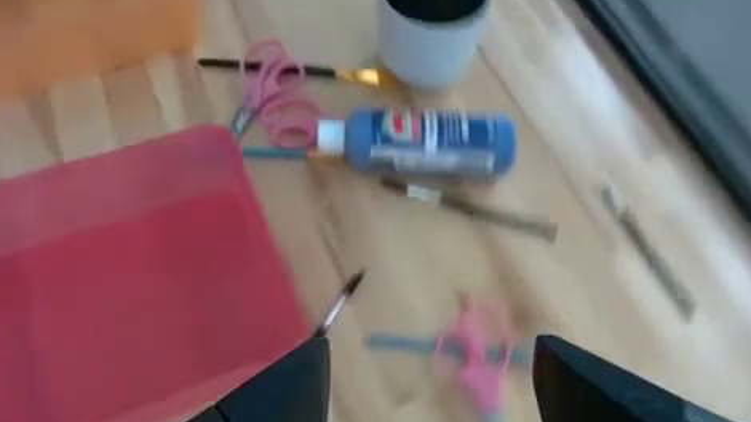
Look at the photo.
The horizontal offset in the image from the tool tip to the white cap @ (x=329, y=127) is 6.3 cm to the left.
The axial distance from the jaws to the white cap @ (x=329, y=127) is 34.9 cm.
